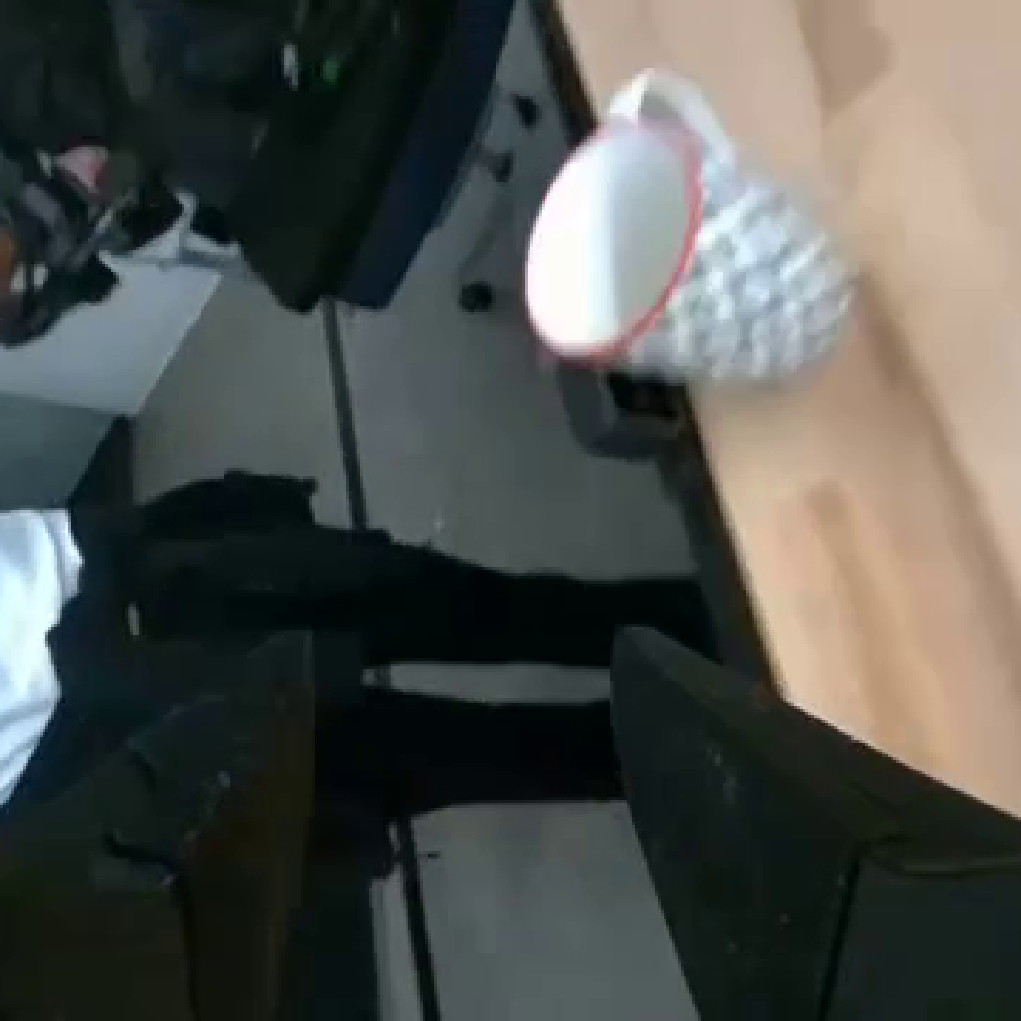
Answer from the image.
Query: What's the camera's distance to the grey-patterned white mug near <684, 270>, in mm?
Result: 296 mm
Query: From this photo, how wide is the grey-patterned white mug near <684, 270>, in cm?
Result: 11.2 cm
